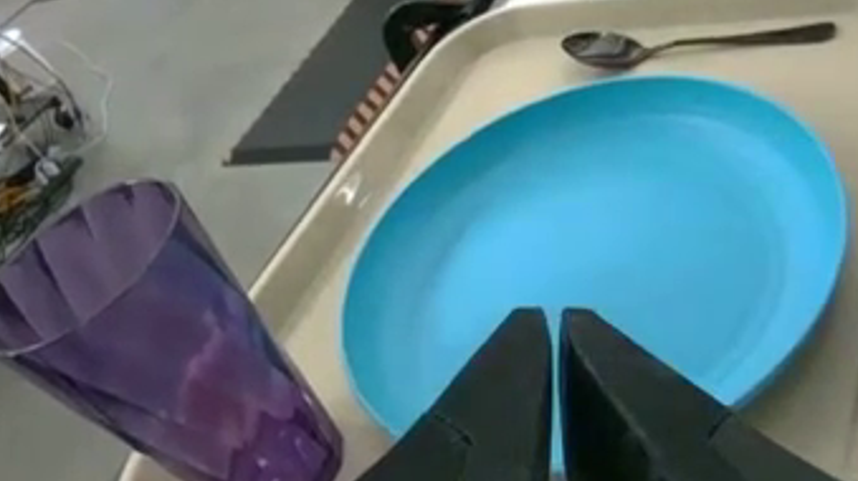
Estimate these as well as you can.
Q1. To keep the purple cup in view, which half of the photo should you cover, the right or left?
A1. Right.

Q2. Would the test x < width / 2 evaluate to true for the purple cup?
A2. Yes.

